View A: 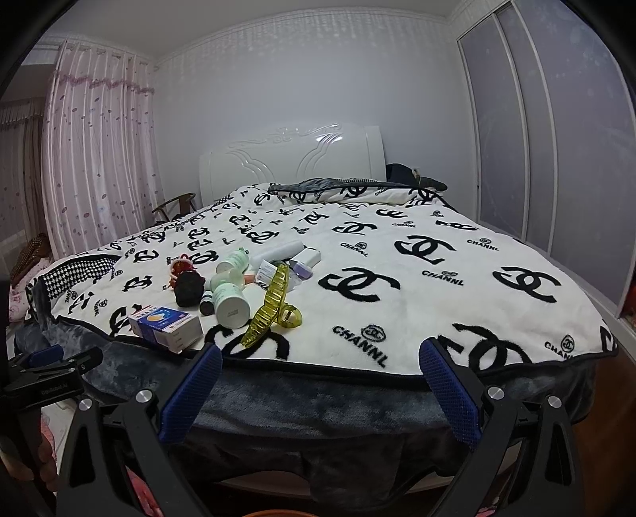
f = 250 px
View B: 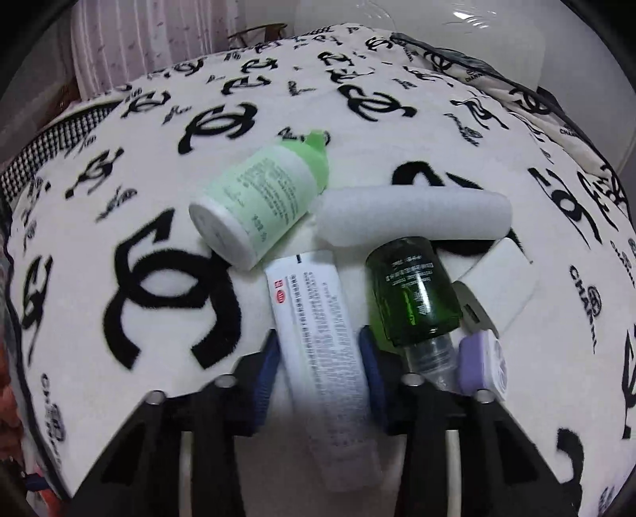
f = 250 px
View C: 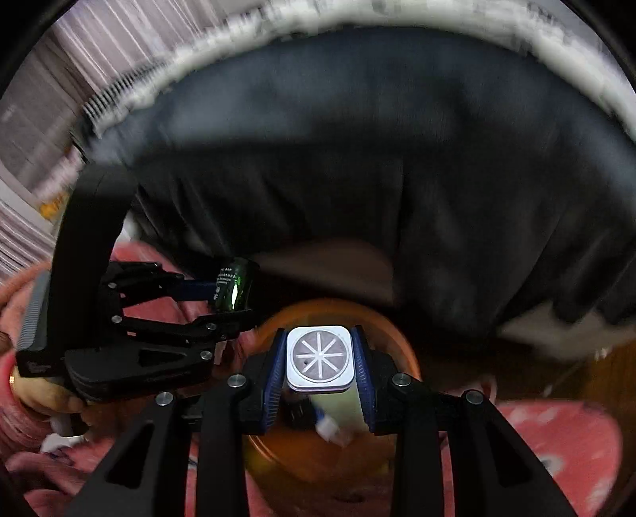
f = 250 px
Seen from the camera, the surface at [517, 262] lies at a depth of 132mm.
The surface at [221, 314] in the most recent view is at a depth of 143mm.
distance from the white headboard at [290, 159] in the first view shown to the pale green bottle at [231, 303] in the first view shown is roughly 2037mm
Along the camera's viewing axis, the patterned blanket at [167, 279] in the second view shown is 115mm out.
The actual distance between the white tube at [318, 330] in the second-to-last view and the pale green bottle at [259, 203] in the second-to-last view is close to 62mm.
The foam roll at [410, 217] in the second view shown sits 111mm from the camera.
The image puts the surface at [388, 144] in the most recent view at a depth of 117mm.
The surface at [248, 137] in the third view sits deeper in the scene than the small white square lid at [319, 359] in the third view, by 46mm.
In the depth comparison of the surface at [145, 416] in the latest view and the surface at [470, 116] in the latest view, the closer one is the surface at [145, 416] in the latest view.
